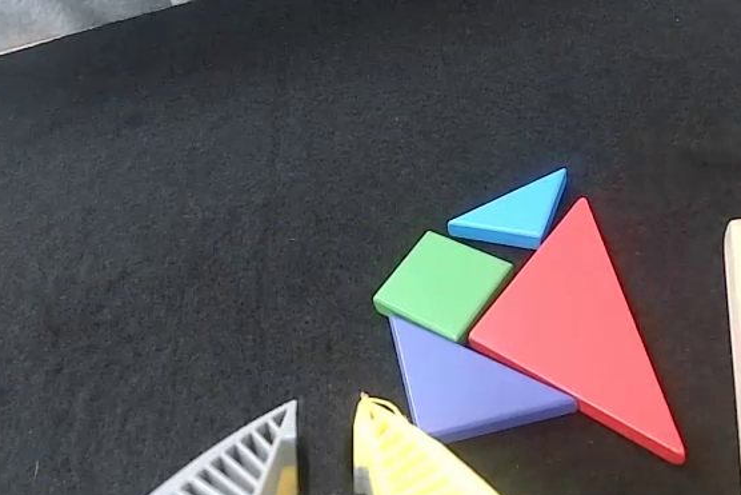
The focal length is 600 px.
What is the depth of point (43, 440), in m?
0.23
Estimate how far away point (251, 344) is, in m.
0.23
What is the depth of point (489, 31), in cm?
29.1
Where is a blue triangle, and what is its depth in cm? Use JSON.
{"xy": [511, 215], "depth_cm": 21.9}
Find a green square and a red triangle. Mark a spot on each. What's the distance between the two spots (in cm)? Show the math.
Green square: at (444, 280), depth ≈ 20.7 cm
Red triangle: at (577, 327), depth ≈ 18.8 cm
Difference in the image plane ≈ 4.1 cm
Depth difference = 20.7 − 18.8 = 1.9 cm
Straight-line distance = √(difference in the image plane² + depth difference²) = √(4.1² + 1.9²) = 4.5 cm
